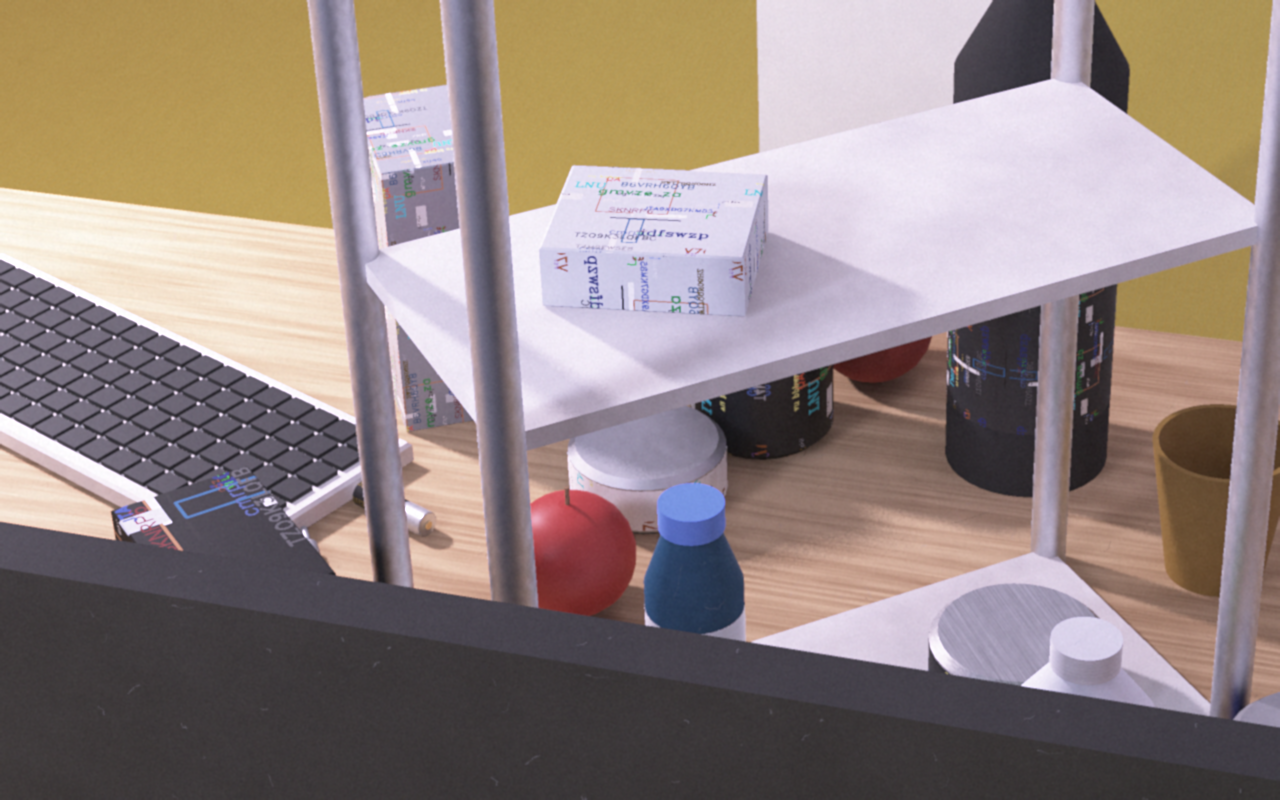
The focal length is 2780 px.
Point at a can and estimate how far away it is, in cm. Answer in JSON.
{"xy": [649, 462], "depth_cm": 146.6}
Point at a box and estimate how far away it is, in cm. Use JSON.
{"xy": [655, 241], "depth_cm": 111.3}
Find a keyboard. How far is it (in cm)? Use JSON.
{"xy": [156, 406], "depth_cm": 157.2}
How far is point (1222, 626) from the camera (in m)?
1.27
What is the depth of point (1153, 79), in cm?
401.4
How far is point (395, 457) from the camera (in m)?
1.22
